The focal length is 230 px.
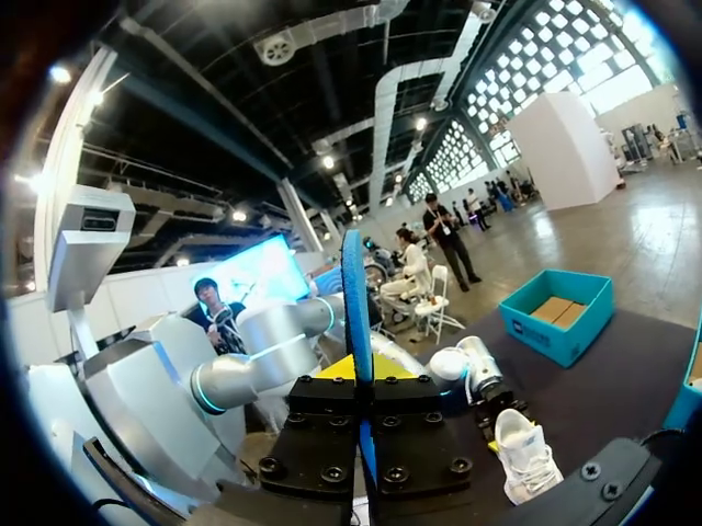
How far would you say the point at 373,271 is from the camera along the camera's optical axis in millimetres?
3598

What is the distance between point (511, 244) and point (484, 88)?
4893 millimetres

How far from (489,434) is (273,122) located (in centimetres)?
552.6

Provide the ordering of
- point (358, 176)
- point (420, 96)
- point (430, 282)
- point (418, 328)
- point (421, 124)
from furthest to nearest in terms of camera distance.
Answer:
point (358, 176)
point (421, 124)
point (420, 96)
point (418, 328)
point (430, 282)

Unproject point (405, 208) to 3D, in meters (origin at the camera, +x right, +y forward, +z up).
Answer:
(1.197, 6.908, 1.878)

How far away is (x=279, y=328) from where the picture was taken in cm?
39.1

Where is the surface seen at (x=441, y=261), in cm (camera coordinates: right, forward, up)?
(186.1, 553.8, 20.3)

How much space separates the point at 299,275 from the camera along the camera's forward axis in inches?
84.26

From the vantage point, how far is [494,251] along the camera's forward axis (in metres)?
4.380

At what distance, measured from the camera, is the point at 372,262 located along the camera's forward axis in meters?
3.621

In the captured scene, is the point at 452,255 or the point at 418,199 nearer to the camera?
the point at 452,255

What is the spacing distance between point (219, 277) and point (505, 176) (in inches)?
318.49

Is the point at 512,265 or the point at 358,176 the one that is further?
the point at 358,176

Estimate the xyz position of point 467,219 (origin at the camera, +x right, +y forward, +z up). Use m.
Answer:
(3.464, 7.256, 1.705)

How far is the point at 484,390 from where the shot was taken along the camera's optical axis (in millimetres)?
470

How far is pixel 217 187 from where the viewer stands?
4.487 metres

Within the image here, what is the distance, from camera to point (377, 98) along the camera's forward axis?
414.2 centimetres

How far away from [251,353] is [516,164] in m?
8.135

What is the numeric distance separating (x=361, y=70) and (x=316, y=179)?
3.955 m

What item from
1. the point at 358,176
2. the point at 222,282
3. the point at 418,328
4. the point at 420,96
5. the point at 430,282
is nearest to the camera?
the point at 222,282

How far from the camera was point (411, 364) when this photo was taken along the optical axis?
2.082 feet

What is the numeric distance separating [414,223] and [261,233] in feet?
15.456

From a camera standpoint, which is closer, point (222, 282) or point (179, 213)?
point (222, 282)
